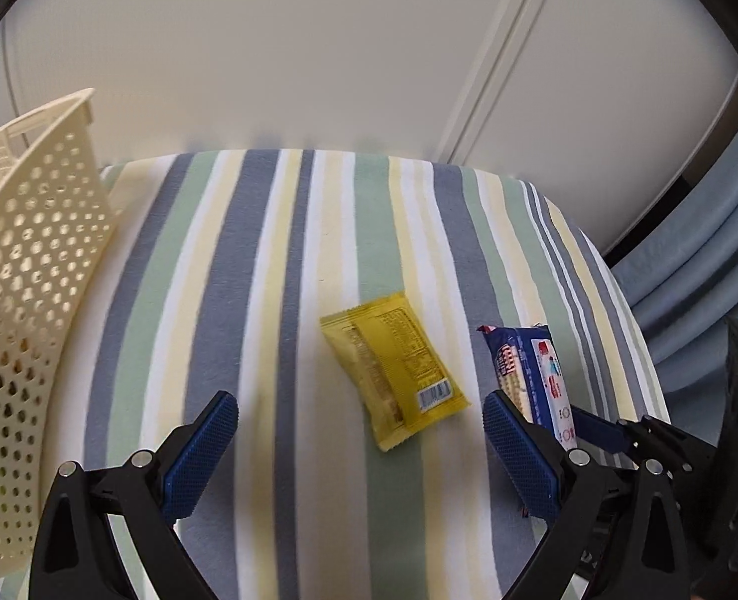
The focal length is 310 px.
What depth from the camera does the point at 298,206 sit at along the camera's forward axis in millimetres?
217

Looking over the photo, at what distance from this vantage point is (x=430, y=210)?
252mm

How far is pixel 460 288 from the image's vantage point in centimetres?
21.6

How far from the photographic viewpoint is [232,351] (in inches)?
5.99

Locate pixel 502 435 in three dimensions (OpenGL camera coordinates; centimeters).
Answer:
(4.6, -4.5, -8.9)

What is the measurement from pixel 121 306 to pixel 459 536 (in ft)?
0.783

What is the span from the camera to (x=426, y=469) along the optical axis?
0.477ft

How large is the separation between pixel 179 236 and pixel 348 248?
0.119 meters

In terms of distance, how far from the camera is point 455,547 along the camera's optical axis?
123 millimetres

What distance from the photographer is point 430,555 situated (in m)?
0.119

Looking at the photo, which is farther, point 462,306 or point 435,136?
point 435,136

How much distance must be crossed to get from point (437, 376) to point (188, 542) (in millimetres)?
159

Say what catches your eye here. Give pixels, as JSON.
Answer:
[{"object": "perforated basket", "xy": [22, 291]}]

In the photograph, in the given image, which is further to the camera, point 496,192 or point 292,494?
point 496,192

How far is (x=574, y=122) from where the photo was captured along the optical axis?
242 millimetres

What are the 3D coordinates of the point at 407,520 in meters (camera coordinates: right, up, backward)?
(0.021, -0.113, -0.128)

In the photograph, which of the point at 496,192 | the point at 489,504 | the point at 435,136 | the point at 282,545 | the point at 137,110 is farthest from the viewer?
the point at 496,192

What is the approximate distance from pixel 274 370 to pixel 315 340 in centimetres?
2.9
